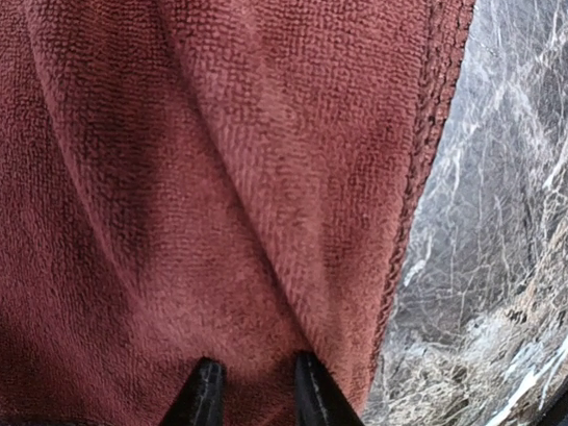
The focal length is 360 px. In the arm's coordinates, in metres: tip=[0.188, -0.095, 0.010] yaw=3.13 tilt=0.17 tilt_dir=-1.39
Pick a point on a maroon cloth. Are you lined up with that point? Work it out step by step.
Maroon cloth: pixel (184, 125)
Where the gripper would land: (259, 370)
Offset right in the picture ≈ -0.016 m
Offset up in the picture ≈ 0.069 m
Picture right, in the arm's axes = (cos(yaw), sin(yaw)) = (cos(3.13), sin(3.13)) = (-1.000, 0.012)
Picture up, in the arm's axes = (-sin(yaw), cos(yaw)) = (-0.012, -1.000)
Move = offset right × picture right + offset up × picture up = -0.016 × (-1.000, 0.012) + 0.069 × (-0.012, -1.000) = (0.015, -0.069) m
Target = tip + move = (0.188, -0.095) + (0.015, -0.069) = (0.203, -0.164) m
Distance to move = √(0.015² + (-0.069)²) = 0.071 m
Lined up (within 0.02 m)? 0.071 ≥ 0.02, so no
